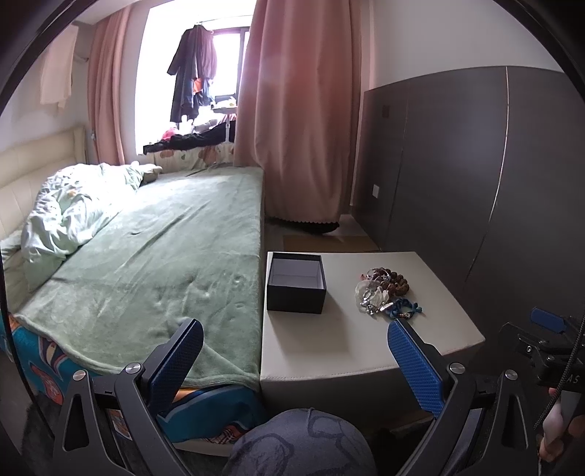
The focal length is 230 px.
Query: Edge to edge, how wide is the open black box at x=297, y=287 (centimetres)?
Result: I'd say 10.5 cm.
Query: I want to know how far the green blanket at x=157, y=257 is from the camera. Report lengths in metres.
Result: Depth: 0.530 m.
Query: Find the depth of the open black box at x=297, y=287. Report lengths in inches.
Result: 14.7 in or so.
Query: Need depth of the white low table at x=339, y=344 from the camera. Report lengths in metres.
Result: Roughly 0.339 m.
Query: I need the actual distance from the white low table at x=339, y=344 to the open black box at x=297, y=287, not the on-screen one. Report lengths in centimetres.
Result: About 11.9 cm.
